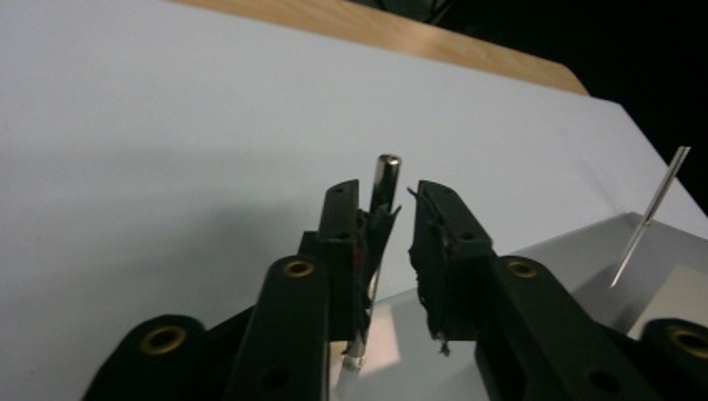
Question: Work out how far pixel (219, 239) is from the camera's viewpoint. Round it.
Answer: 13 cm

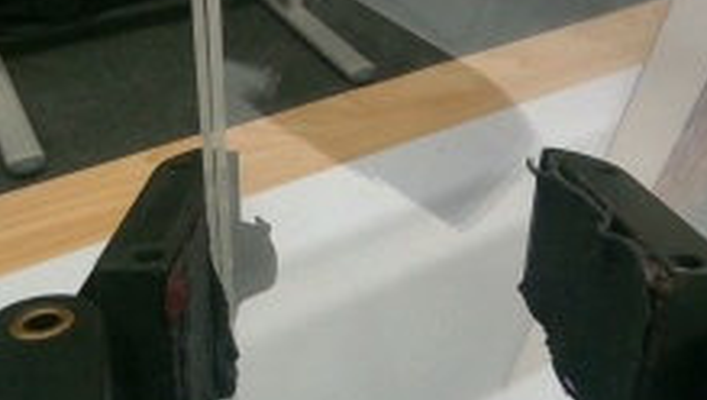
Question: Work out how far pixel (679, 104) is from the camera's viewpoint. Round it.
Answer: 16 cm

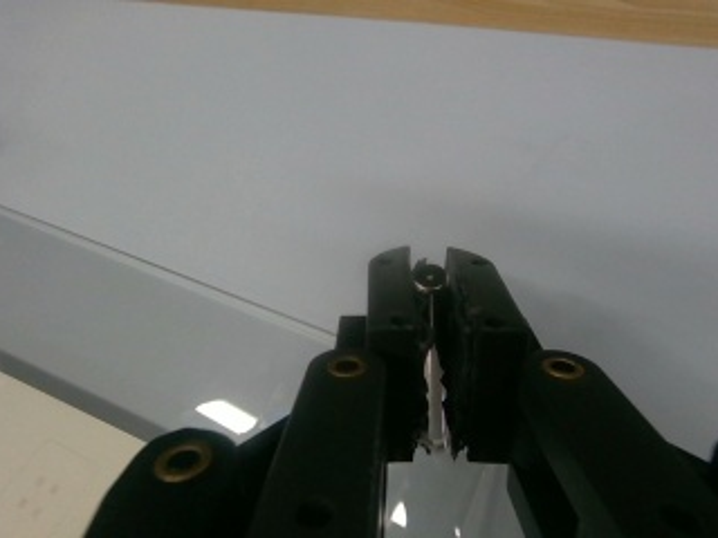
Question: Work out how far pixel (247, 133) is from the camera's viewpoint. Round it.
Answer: 22 cm

